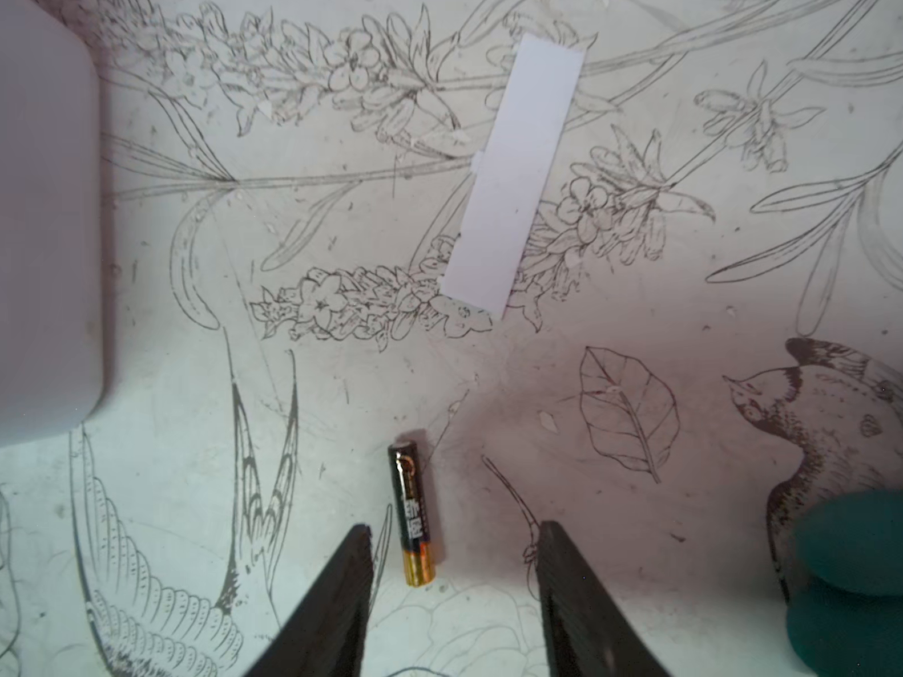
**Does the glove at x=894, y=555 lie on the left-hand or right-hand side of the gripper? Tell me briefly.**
Right, as far as I can tell.

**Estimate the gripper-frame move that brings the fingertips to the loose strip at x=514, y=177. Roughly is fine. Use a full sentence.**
It needs 20 millimeters to the right, 71 millimeters up and 86 millimeters forward.

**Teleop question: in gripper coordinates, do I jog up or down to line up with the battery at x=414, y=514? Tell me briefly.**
You'd move down.

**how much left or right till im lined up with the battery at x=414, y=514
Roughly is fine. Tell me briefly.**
For the battery at x=414, y=514: 14 millimeters to the left.

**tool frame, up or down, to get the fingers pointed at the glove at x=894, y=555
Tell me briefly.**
You'd move down.

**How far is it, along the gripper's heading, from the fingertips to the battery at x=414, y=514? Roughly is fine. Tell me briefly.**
The battery at x=414, y=514: 27 millimeters.

